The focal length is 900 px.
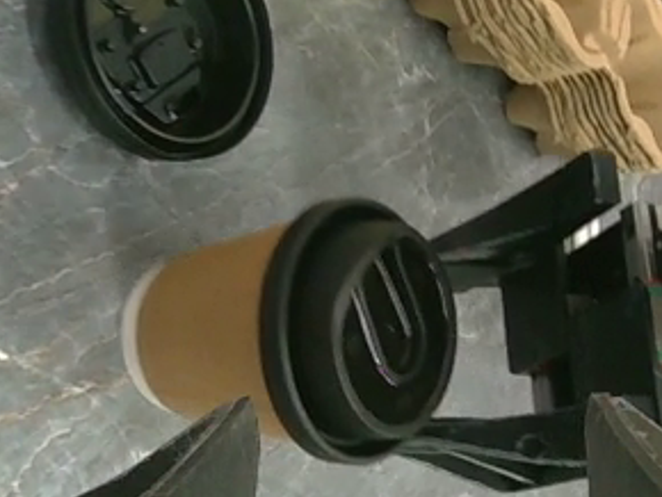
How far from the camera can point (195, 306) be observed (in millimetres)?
300

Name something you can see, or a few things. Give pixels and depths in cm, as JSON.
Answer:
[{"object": "cup", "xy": [213, 333], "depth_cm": 29.1}]

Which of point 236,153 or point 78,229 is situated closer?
point 78,229

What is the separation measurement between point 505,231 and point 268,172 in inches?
4.82

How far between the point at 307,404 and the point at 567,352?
11.2cm

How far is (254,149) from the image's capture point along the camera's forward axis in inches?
15.64

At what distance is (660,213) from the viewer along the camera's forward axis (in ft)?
0.97

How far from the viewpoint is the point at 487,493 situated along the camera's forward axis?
0.51m

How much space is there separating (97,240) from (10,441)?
76 mm

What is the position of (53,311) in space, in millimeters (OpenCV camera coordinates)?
(-94, 22, 318)

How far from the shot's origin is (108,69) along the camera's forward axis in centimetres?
32.4

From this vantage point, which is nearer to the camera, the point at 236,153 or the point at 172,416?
the point at 172,416

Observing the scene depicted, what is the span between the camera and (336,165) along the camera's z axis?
43.7 cm

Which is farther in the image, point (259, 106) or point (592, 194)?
point (259, 106)

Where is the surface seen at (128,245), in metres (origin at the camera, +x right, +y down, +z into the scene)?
(-0.074, -0.001, 0.344)

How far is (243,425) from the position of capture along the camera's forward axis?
136 mm

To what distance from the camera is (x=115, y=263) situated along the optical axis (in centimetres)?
33.9

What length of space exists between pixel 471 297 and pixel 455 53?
141 millimetres
